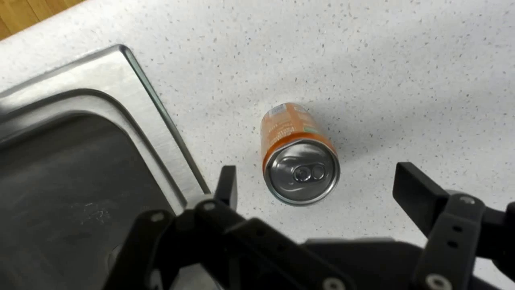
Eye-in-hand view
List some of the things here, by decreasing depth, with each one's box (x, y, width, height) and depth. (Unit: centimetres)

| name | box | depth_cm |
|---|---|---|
| stainless steel sink | [0, 46, 208, 244] | 43.5 |
| orange soda can | [261, 103, 79, 102] | 20.7 |

